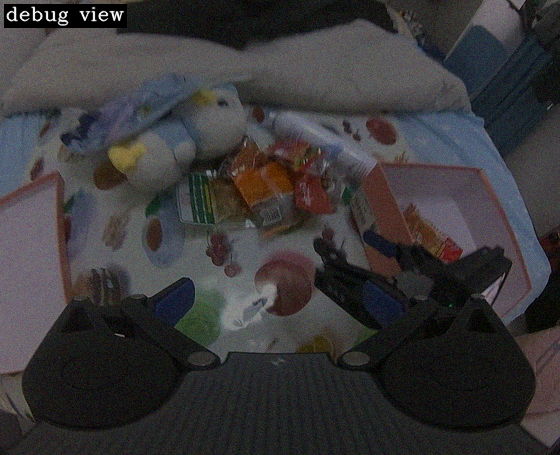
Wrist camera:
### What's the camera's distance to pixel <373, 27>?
67.5 cm

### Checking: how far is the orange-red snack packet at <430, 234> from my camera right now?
47.4 cm

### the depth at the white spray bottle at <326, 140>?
46.3 cm

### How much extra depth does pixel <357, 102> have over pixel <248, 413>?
51.4 cm

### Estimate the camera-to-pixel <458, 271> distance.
13.1 cm

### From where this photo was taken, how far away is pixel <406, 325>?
7.3 cm

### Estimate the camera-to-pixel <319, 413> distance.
4.2 cm

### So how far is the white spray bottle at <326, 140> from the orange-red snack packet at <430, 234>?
28.6 cm

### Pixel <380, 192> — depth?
38.3 cm

